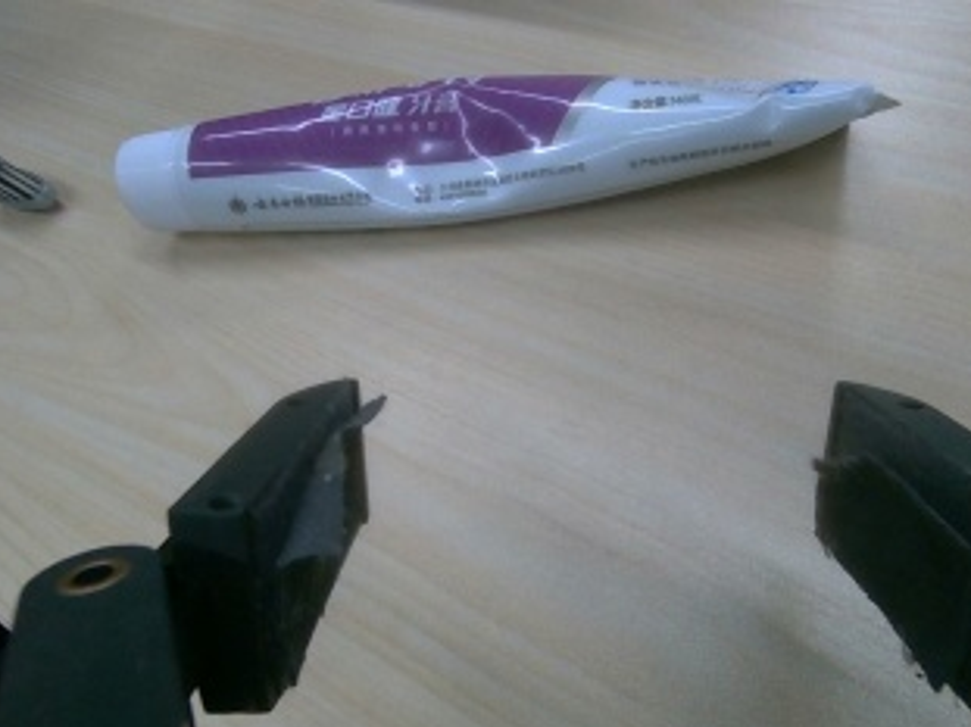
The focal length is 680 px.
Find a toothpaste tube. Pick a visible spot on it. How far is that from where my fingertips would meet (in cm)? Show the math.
Where the fingertips would meet: pixel (583, 413), depth ≈ 11.2 cm
Toothpaste tube: pixel (460, 148), depth ≈ 17.5 cm
Ahead = object depth - fingertip depth = 17.5 - 11.2 = 6.3 cm
Right of the fingertips ≈ -2.7 cm
Down from the fingertips ≈ -6.5 cm
Distance = sqrt(ahead^2 + right^2 + down^2) = sqrt(6.3^2 + (-2.7)^2 + (-6.5)^2) = 9.4 cm
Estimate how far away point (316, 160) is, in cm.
17.9
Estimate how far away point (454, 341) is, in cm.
17.1
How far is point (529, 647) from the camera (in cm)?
13.0
